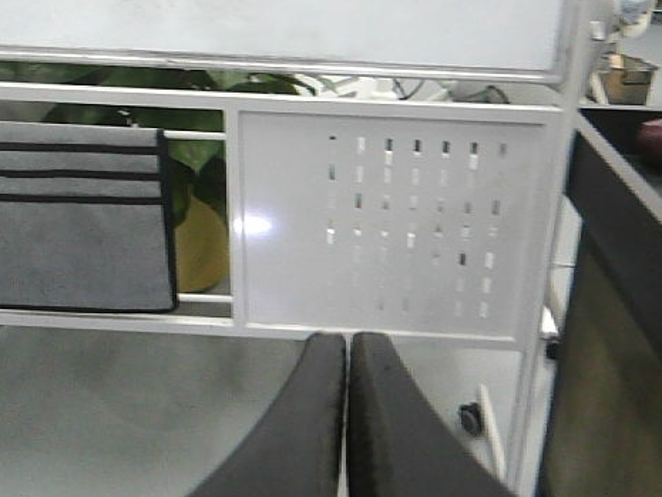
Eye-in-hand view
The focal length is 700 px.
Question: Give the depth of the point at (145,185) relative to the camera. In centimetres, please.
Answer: Approximately 101.0 centimetres.

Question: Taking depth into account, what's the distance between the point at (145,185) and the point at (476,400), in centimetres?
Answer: Straight line: 95.2 centimetres.

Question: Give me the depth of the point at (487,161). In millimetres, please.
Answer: It's roughly 981 millimetres from the lens.

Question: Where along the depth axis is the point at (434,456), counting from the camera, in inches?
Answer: The camera is 3.2 inches from the point at (434,456).

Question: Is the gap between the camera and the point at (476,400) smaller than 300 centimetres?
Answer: Yes.

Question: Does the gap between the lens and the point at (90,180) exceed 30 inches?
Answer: Yes.

